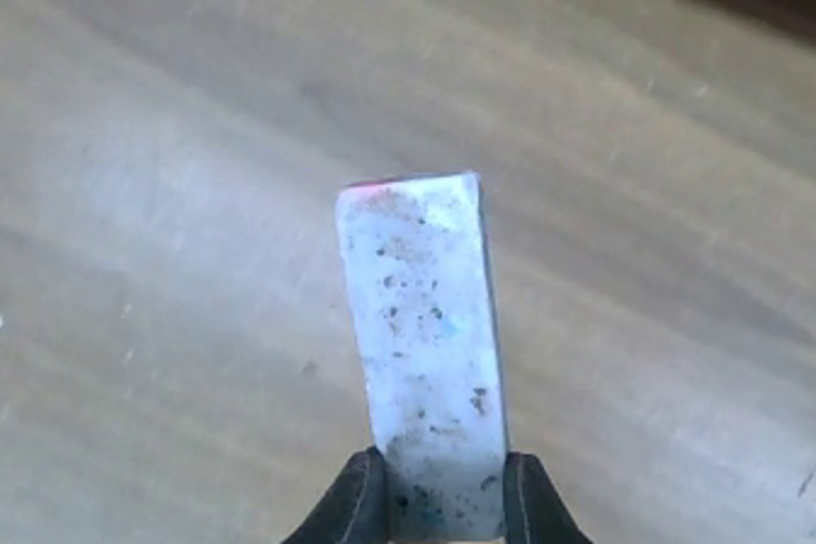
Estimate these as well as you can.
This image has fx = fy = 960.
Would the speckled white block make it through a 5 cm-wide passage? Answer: Yes
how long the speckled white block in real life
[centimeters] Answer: About 5.1 cm
